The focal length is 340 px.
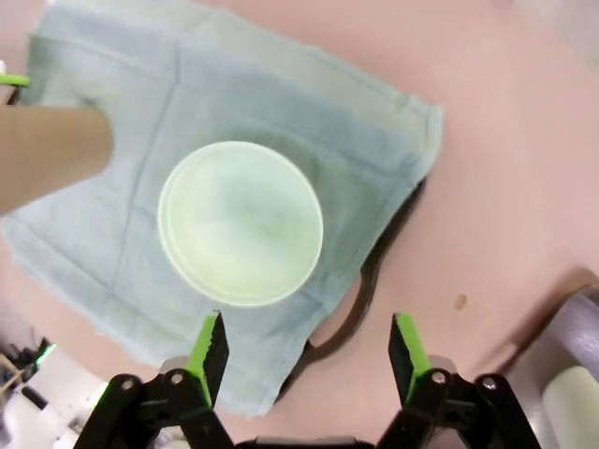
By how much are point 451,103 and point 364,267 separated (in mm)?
140

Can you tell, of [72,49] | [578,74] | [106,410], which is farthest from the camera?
[72,49]

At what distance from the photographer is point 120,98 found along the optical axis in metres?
0.250

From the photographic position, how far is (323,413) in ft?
1.119

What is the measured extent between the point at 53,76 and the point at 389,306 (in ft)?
1.301

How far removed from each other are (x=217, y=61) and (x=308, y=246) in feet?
0.478

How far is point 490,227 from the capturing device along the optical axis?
9.78 inches

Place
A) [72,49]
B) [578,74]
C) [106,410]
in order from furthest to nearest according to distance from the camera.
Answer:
1. [72,49]
2. [578,74]
3. [106,410]

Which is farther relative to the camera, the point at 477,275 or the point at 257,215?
the point at 477,275

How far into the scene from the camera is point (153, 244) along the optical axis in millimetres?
291

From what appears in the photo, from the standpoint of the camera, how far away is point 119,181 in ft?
0.906

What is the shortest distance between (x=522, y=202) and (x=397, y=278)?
0.124 meters

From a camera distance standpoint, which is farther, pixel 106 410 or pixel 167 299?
pixel 167 299

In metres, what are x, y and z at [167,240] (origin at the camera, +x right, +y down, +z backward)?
(-0.097, 0.006, -0.230)

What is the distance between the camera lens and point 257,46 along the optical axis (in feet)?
0.718

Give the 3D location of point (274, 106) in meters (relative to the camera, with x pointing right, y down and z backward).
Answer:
(-0.021, -0.089, -0.229)

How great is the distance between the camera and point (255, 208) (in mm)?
231

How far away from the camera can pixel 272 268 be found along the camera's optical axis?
23.2 centimetres

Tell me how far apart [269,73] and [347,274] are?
0.159m

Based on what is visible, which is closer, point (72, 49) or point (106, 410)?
point (106, 410)

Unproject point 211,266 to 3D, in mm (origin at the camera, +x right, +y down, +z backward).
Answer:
(-66, 24, -237)

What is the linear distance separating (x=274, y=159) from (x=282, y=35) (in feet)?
0.344

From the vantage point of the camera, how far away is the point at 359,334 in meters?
0.299
